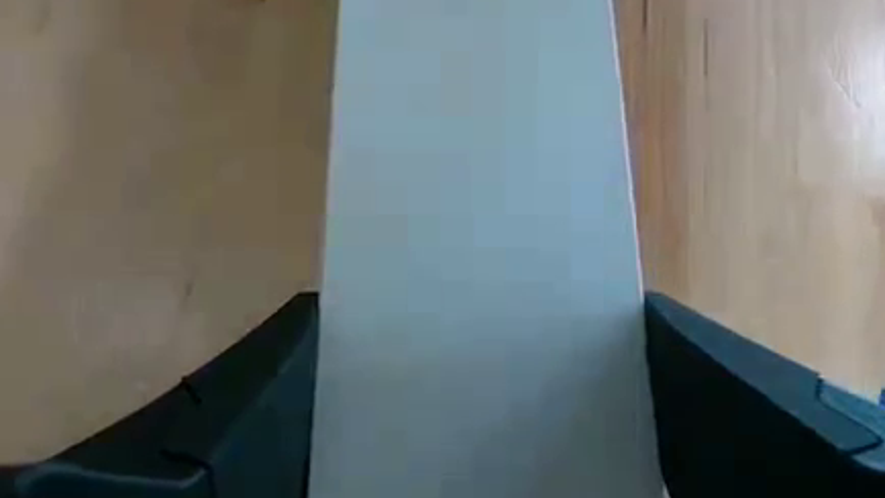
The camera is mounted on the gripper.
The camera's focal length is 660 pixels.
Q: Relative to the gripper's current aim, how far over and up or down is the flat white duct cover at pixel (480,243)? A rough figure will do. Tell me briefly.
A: 0 centimetres left and 2 centimetres up, roughly.
